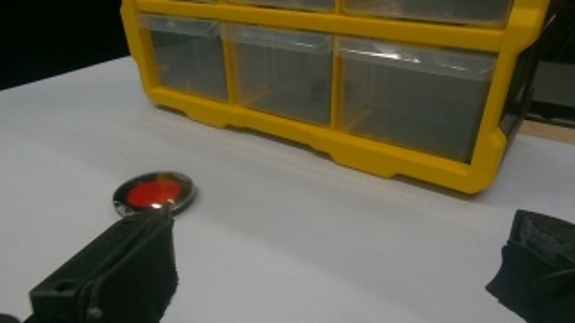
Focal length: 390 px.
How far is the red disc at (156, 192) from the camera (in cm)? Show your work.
Physical span ≈ 6.3 cm
Endpoints: (115, 192), (194, 192)
Apparent span = 194 − 115 = 79 px
Distance = focal length × physical span ÷ apparent span = 390 × 6.3 ÷ 79 = 31.1 cm
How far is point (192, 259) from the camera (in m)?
0.25
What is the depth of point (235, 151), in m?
0.37
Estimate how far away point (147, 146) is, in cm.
38.8
